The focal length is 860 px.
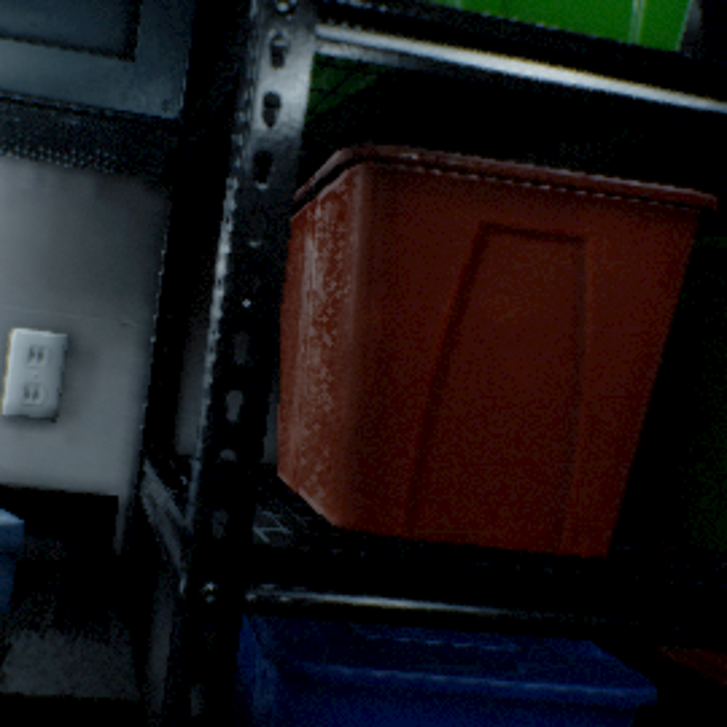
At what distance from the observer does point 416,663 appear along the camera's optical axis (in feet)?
2.67

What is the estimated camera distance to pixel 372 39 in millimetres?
736

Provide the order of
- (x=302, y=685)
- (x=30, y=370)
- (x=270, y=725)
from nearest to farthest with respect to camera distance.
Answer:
(x=302, y=685)
(x=270, y=725)
(x=30, y=370)

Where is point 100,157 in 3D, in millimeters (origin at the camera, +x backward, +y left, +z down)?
(-1143, 366, -284)

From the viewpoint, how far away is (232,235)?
2.28ft

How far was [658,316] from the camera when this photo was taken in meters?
0.90

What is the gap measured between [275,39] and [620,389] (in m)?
0.47

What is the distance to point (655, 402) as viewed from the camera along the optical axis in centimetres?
117

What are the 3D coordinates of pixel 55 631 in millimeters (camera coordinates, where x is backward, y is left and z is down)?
(-823, 312, 269)

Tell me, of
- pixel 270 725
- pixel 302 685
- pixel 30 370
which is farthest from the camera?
pixel 30 370

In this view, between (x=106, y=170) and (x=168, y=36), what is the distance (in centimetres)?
33

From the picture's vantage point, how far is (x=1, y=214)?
119 centimetres

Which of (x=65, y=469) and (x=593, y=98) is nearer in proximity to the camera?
(x=593, y=98)

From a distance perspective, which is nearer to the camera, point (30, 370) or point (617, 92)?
point (617, 92)

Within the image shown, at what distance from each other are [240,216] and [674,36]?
0.54 metres

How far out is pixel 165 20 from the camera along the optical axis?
95 cm

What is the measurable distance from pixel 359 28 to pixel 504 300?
0.29m

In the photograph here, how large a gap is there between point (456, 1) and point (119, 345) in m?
0.68

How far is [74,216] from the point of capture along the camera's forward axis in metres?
1.22

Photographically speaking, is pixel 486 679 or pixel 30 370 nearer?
pixel 486 679

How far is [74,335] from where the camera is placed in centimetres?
123

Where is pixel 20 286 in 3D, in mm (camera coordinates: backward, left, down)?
(-1198, 507, -113)

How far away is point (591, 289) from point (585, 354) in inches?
2.5
